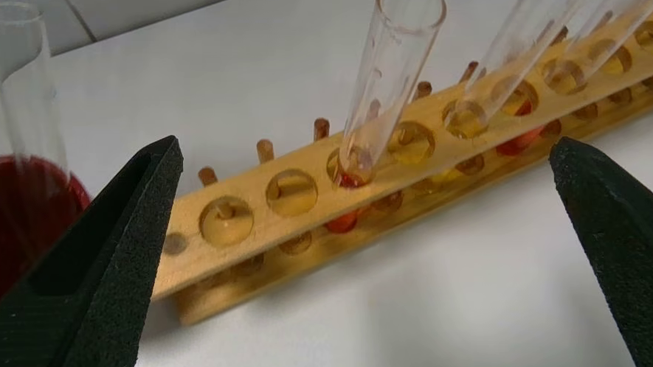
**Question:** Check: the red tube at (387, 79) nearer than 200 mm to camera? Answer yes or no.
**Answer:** Yes

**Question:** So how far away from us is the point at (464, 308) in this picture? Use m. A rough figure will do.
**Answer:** 0.28 m from the camera.

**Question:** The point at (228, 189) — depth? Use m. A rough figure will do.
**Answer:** The camera is 0.21 m from the point at (228, 189).

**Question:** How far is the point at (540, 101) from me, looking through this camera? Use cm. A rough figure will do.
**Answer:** About 23 cm from the camera.

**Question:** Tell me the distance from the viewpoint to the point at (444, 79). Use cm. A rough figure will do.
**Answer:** Maybe 34 cm.

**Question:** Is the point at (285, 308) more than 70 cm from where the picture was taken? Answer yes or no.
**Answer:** No

